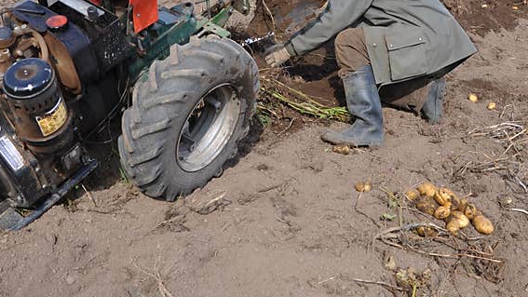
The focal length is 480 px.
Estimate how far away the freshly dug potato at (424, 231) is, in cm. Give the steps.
Opposite edges: (413, 230), (437, 230)
Actual span ≈ 15.1 cm
Span in the image = 437 − 413 = 24 px
Depth = focal length × actual span / span in the image = 480 × 15.1 / 24 = 302.0 cm
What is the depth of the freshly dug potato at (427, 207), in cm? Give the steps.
Opposite edges: (415, 200), (437, 207)
Actual span ≈ 15.1 cm
Span in the image = √((437 − 415)² + (207 − 200)²) = 23 px
Depth = focal length × actual span / span in the image = 480 × 15.1 / 23 = 315.1 cm
